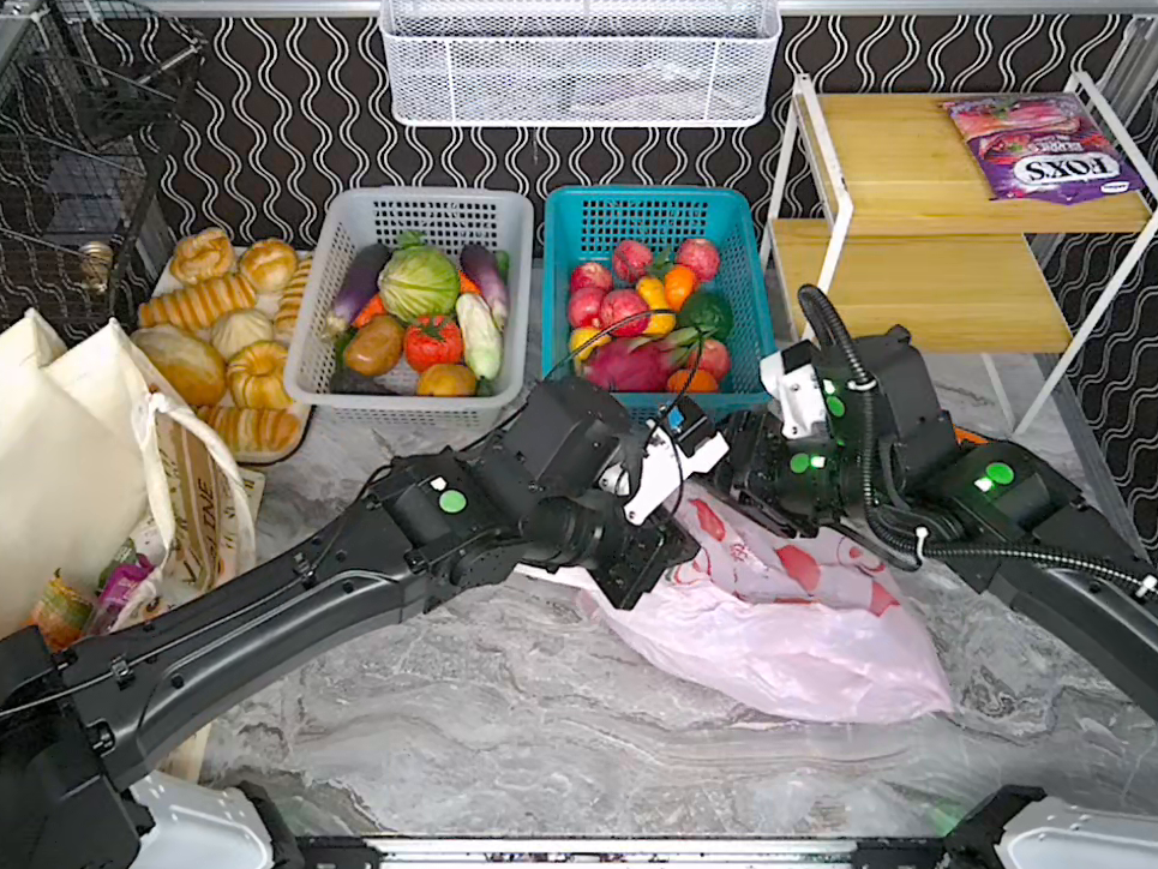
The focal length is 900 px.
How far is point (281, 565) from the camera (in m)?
0.484
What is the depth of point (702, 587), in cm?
70.6
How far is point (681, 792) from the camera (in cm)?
81.4
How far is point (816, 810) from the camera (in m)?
0.804
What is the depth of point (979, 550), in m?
0.518
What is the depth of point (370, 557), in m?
0.497
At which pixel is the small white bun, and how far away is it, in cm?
(233, 330), 109.7 cm
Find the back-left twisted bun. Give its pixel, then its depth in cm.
(201, 255), 118.5 cm
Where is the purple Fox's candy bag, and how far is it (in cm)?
(1036, 147), 82.0 cm
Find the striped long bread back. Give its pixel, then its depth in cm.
(191, 307), 113.1 cm
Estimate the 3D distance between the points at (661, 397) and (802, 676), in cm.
38.4
